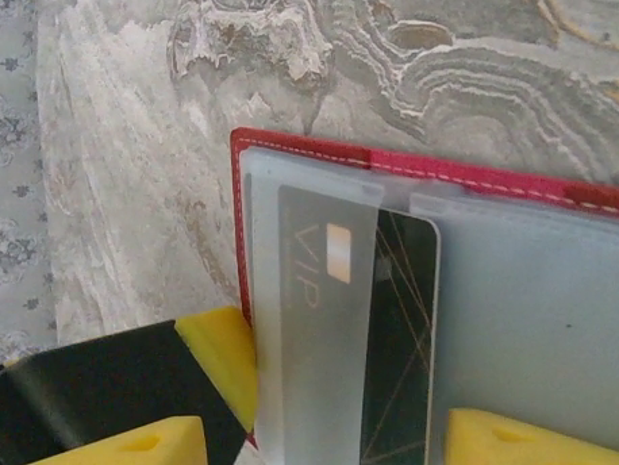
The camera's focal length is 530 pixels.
Q: Length of the straight line joining the red wallet located at (603,306) and pixel (495,37)? Roughly is fine.
A: about 2 inches
Q: Say the depth of the red wallet located at (603,306). Roughly is fine.
A: about 3 inches
Q: How much distance separates the camera from pixel (606,223)? Roughly is fine.
A: about 3 inches
Q: From where this photo was taken, how far away is pixel (602,418)? Roughly is fine.
A: about 3 inches
Q: Along the viewing direction, how far away is pixel (145,362)? Roughly is fine.
A: about 5 inches
